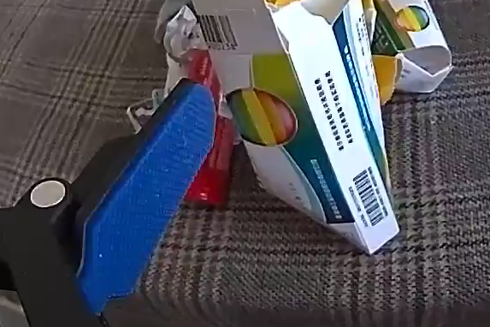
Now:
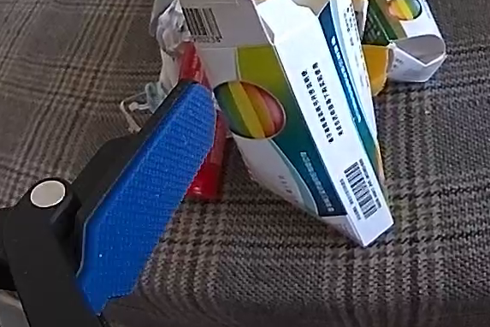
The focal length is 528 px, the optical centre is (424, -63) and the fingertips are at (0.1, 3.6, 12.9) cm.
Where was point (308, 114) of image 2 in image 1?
[320, 122]
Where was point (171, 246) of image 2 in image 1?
[175, 251]
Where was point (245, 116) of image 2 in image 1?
[257, 123]
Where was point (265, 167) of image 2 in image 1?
[274, 174]
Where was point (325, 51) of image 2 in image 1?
[338, 60]
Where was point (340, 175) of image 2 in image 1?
[349, 182]
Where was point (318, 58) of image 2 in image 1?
[331, 67]
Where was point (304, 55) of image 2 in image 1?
[317, 63]
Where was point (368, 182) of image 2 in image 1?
[376, 190]
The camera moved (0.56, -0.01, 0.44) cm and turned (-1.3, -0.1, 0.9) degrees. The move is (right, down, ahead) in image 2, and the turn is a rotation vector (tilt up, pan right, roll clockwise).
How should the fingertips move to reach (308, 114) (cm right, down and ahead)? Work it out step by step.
Same point in image 1: (320, 122)
Lens distortion: large, but it has little effect on this depth
With the camera's turn undone = (320, 122) rotated by (1.3, 0.1, -0.9) degrees = (325, 110)
Shift in x = 325 - 308 = 17 px
Pixels from centre = 325 - 424 = -99 px
Depth = (focal length × move right - pixels from centre × move ahead) / shift = (528 × 0.56 - (-99) × 0.44) / 17 = (295.68 - (-43.56)) / 17 = 339.24 / 17 = 20.0 cm
Right of the camera ≈ -4.7 cm
Down from the camera ≈ 7.1 cm
From the fingertips = (right, down, depth) - fingertips = (-4.7, 7.1, 20.0) - (0.1, 3.6, 12.9) = (-4.8, 3.5, 7.1) cm
If I closed now, would that point be between the fingertips? no
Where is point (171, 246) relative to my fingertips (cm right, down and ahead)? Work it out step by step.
Same point in image 1: (175, 251)
Lens distortion: too large to triangulate
Depth by eye ≈ 23.6 cm
Right of the camera ≈ -14.4 cm
Down from the camera ≈ 17.5 cm
From the fingertips = (right, down, depth) - fingertips = (-14.4, 17.5, 23.6) - (0.1, 3.6, 12.9) = (-14.5, 13.9, 10.7) cm
If I closed now, would that point be between the fingertips? no
